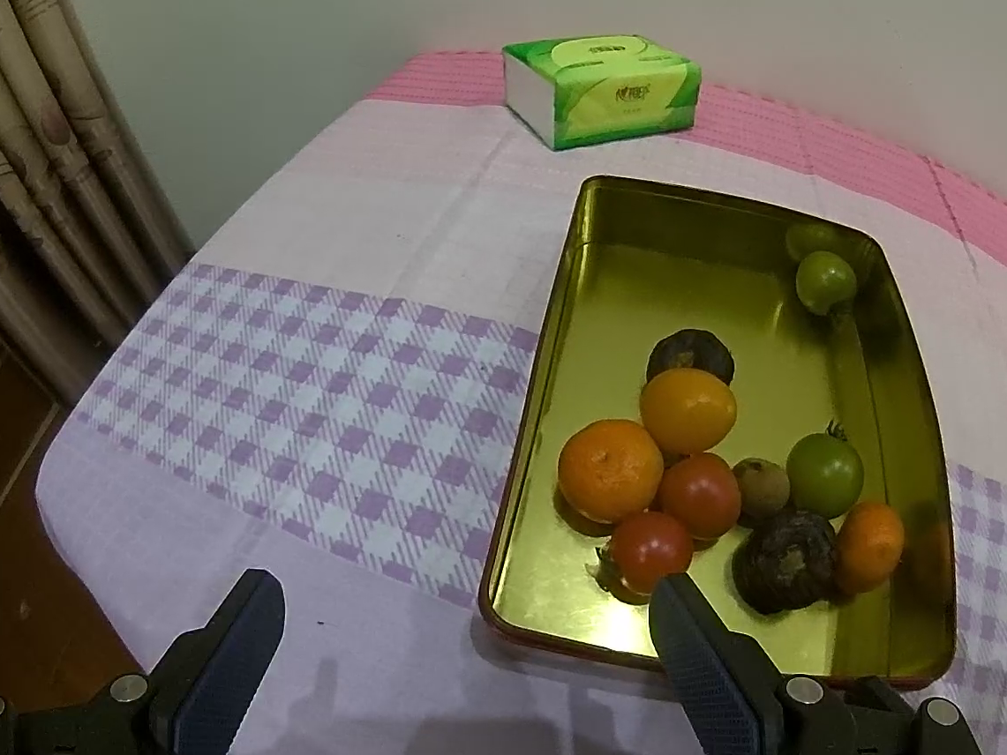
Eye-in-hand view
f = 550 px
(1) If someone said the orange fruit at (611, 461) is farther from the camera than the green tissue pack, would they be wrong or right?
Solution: wrong
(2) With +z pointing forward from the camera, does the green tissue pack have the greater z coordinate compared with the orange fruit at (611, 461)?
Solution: yes
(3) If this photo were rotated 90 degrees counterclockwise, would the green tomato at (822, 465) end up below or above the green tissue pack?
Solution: above
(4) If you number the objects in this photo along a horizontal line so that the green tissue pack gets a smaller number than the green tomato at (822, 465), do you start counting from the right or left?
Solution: left
